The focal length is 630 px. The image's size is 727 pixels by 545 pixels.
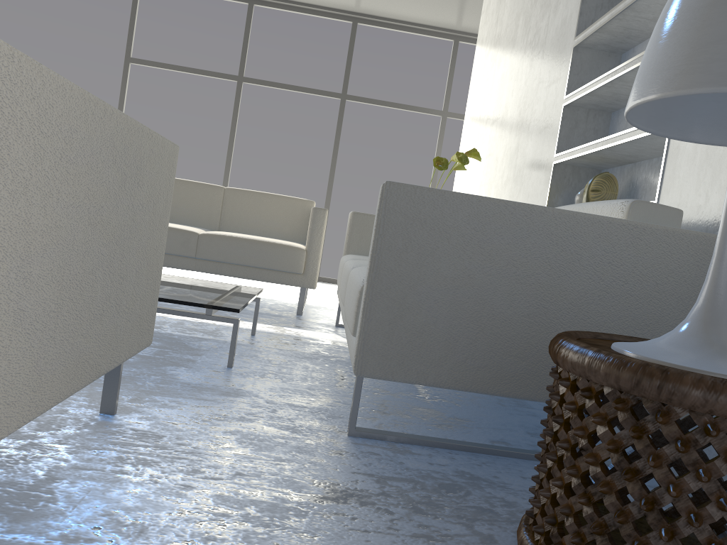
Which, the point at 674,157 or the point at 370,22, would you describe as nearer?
the point at 674,157

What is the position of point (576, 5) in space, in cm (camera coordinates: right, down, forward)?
(93, -117, 275)

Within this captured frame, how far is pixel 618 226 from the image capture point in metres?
1.41

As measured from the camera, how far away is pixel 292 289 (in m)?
4.83

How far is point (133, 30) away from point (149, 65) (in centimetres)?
34

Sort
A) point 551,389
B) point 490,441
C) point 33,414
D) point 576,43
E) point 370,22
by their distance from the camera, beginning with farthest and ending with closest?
1. point 370,22
2. point 576,43
3. point 490,441
4. point 551,389
5. point 33,414

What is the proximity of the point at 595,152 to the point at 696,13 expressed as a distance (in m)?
1.58

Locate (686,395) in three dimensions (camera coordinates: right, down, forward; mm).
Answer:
(393, 150, 765)

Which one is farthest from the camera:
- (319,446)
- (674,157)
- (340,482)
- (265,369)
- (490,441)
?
(265,369)

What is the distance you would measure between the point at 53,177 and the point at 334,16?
18.1 feet

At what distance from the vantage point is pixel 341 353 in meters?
2.49

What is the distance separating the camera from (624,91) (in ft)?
7.86

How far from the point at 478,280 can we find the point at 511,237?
4.8 inches

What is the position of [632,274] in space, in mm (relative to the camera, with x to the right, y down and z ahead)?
(606, 4, 1421)

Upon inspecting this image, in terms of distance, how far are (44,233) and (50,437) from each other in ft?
1.92

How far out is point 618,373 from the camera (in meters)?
0.82

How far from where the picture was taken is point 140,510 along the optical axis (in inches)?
37.3

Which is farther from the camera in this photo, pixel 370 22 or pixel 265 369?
pixel 370 22

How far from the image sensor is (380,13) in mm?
5696

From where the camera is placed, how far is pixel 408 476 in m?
1.26

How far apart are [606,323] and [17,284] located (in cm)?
119

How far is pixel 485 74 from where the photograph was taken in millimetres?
4397
